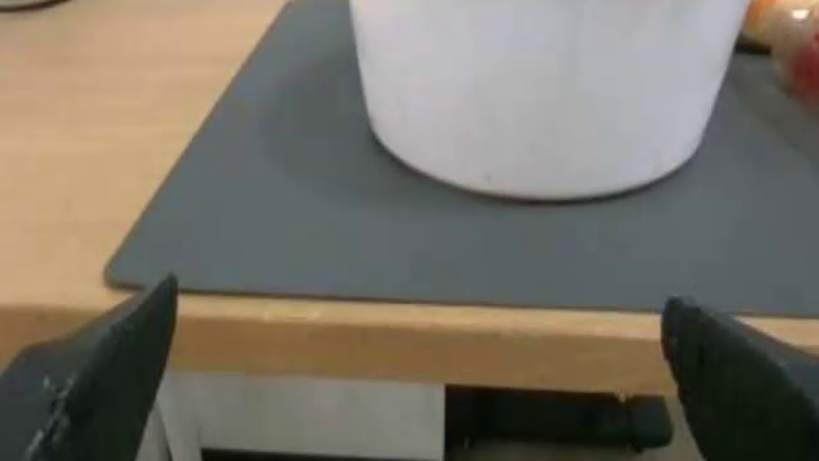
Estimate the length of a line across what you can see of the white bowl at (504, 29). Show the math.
Physical size ~ 18.0 cm
Opposite edges: (354, 29), (737, 29)
Size in the image = 737 - 354 = 383 px
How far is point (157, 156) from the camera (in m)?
0.38
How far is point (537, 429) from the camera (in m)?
1.29
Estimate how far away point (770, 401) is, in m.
0.09
